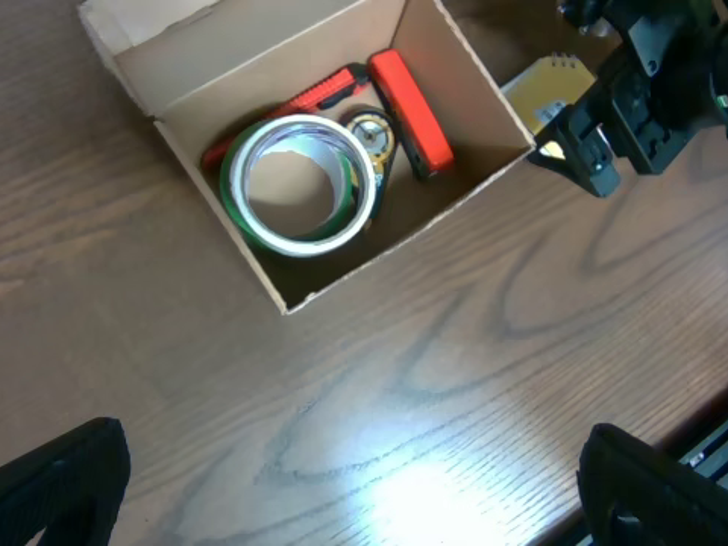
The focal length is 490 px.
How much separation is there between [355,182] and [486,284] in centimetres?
14.8

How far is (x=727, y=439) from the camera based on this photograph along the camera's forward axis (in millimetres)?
406

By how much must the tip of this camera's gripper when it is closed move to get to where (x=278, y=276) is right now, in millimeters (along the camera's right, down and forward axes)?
(-62, -31, 280)

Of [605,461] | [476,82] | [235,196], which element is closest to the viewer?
[605,461]

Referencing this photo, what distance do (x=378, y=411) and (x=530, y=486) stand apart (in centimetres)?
13.7

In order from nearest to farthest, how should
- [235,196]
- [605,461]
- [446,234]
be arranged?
1. [605,461]
2. [235,196]
3. [446,234]

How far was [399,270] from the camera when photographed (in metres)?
0.394

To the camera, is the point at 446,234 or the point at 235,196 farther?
the point at 446,234

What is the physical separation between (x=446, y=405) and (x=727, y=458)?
0.235m

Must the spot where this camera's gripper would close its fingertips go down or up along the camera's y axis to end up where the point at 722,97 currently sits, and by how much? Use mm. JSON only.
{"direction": "up", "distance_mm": 129}

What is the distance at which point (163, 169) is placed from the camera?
37.2 centimetres

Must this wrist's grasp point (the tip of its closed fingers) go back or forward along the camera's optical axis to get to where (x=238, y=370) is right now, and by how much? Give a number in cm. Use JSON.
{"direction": "forward", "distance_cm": 27.1}

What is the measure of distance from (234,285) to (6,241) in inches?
6.55

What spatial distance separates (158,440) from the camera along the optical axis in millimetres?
353

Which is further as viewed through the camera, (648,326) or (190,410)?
(648,326)

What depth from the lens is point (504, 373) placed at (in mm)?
400

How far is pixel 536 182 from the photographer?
421mm

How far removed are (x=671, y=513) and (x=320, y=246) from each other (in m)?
0.240

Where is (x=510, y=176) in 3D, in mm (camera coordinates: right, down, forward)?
(123, -81, 418)

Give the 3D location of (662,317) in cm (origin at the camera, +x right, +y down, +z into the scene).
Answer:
(25.6, 3.8, 42.7)

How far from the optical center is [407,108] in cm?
37.2

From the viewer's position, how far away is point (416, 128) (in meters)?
0.370

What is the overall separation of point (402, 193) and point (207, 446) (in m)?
0.245

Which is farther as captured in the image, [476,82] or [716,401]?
[716,401]

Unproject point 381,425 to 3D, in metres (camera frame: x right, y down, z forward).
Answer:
(0.013, 0.117, 0.380)

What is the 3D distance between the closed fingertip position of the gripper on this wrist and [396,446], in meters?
0.303

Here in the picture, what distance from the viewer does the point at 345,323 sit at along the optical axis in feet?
1.257
